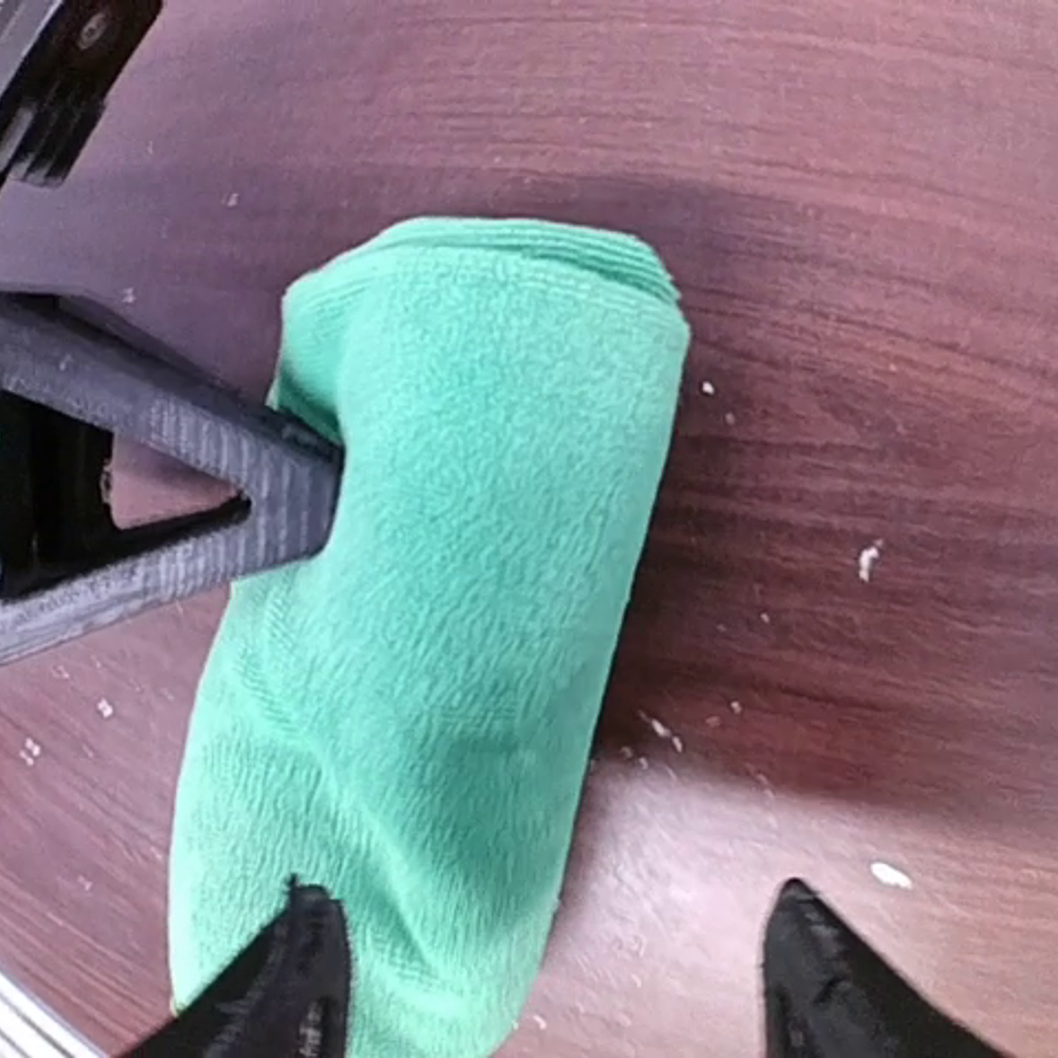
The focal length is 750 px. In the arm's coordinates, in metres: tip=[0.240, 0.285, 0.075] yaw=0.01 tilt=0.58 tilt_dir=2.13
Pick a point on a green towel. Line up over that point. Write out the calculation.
Green towel: at (400, 699)
Going straight down, the gripper lands at: (651, 796)
Error right in the image ≈ -0.029 m
Error up in the image ≈ 0.028 m
Image right, in the arm's axes = (cos(yaw), sin(yaw)) = (cos(0.01), sin(0.01)) = (1.000, 0.010)
Image up, in the arm's axes = (-sin(yaw), cos(yaw)) = (-0.010, 1.000)
Move = error right × image right + error up × image up = -0.029 × (1.000, 0.010) + 0.028 × (-0.010, 1.000) = (-0.029, 0.028) m
Goal = tip + move = (0.240, 0.285) + (-0.029, 0.028) = (0.211, 0.313) m
Length of the move = √((-0.029)² + 0.028²) = 0.040 m
Already lined up (within 0.02 m)? 0.040 ≥ 0.02, so no
